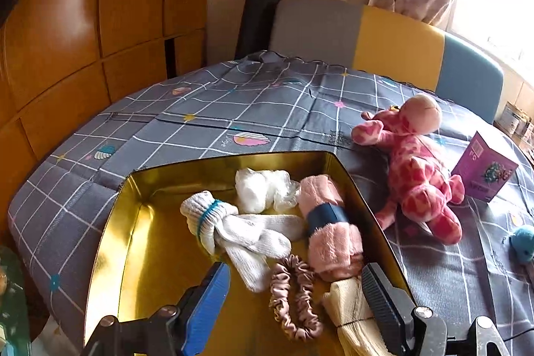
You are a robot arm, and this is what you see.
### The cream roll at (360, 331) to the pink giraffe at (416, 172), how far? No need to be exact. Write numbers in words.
One hundred ninety-two millimetres.

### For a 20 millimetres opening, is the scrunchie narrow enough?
No.

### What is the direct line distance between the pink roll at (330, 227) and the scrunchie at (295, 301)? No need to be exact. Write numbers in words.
Seventy-seven millimetres.

